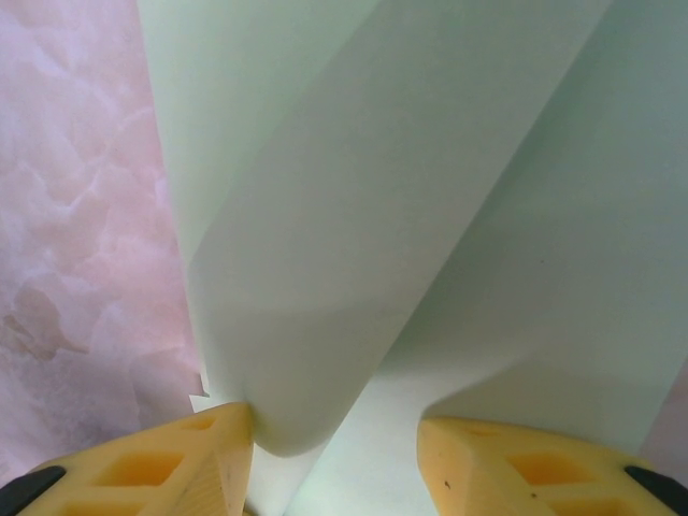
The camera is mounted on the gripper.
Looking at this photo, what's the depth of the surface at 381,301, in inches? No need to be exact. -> Around 3 in.
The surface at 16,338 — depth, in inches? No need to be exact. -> Around 5 in.
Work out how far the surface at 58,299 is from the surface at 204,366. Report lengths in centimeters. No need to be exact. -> Around 5 cm.
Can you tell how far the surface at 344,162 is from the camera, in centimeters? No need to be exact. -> Around 6 cm.
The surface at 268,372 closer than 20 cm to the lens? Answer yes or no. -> Yes.
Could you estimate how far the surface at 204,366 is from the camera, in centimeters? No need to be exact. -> Around 10 cm.
